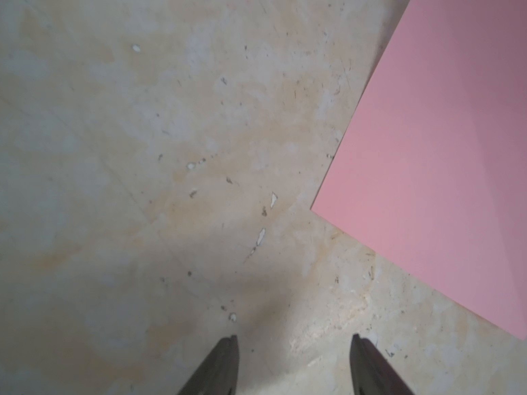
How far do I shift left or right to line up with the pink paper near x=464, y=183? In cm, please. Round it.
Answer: 14 centimeters to the right
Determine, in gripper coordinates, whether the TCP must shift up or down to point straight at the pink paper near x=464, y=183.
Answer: up
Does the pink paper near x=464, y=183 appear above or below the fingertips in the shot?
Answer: above
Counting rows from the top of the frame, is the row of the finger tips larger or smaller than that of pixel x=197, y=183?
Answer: larger
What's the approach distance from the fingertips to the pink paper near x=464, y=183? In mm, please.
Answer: 105 millimeters
